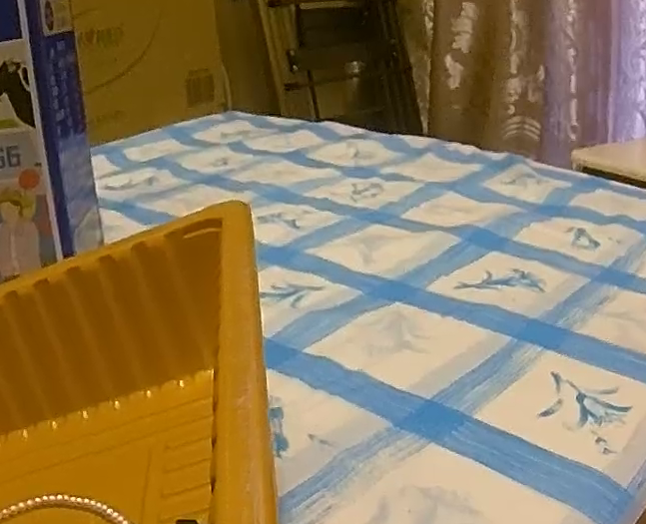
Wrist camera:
<question>What's the camera's distance to the spot at pixel (525,311)? Answer in mm. Reply in plain English.</question>
<answer>From the lens, the spot at pixel (525,311) is about 459 mm away.</answer>
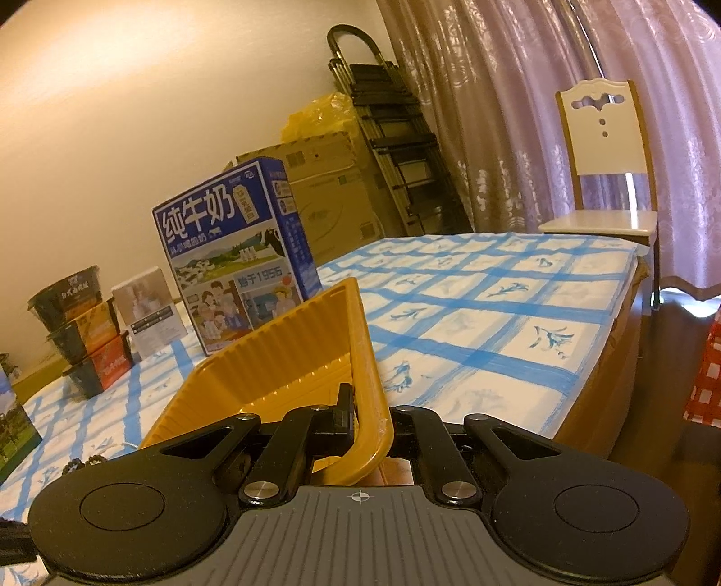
<question>What's the camera's distance to the spot at pixel (336,156)? Answer in mm. Reply in plain English.</question>
<answer>From the lens, the spot at pixel (336,156) is about 998 mm away.</answer>
